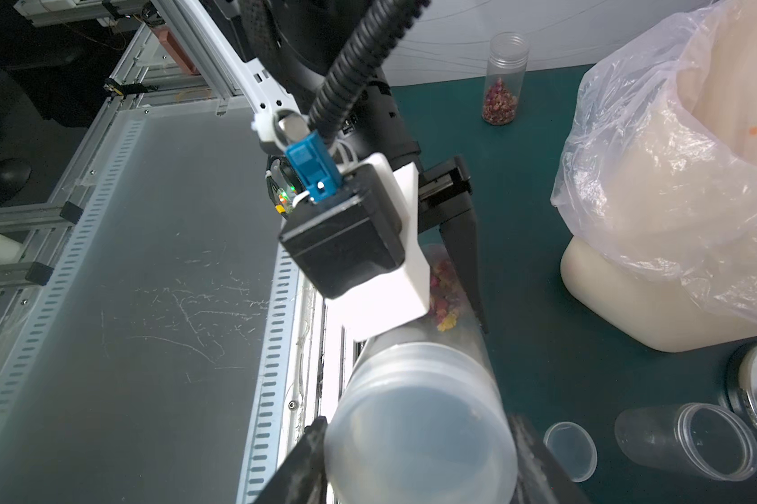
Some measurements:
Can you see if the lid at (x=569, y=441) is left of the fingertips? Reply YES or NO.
NO
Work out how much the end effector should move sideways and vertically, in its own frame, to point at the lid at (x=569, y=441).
right: 17.9 cm and down: 24.6 cm
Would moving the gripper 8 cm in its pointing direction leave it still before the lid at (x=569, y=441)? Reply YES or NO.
YES
